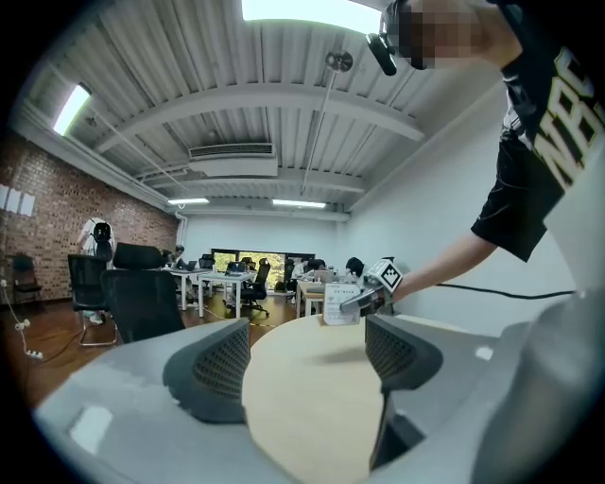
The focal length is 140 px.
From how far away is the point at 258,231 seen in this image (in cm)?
429.9

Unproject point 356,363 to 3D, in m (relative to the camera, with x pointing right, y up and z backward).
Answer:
(0.169, -0.394, -0.388)

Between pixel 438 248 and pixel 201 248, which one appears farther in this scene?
pixel 201 248

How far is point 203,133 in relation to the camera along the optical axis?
1.57 meters

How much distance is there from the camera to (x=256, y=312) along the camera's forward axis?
2.61 metres

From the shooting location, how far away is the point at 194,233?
3988 millimetres

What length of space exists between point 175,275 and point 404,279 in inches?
155.61

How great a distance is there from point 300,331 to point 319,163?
2737 mm

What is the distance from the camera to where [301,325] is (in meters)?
0.68

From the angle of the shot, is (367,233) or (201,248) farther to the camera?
(201,248)

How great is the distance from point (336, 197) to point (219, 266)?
163.58 inches

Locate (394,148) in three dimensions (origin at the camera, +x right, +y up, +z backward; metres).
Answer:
(1.379, 1.541, -1.776)

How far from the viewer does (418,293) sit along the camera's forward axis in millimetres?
1556

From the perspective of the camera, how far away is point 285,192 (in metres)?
3.68

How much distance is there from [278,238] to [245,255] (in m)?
1.18

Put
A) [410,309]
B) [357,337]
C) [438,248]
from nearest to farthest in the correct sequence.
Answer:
1. [357,337]
2. [438,248]
3. [410,309]

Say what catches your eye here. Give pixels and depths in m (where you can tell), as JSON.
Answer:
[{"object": "table", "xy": [302, 416]}, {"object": "card stand", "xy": [334, 314], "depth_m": 0.345}]

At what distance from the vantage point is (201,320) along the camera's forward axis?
1.85m
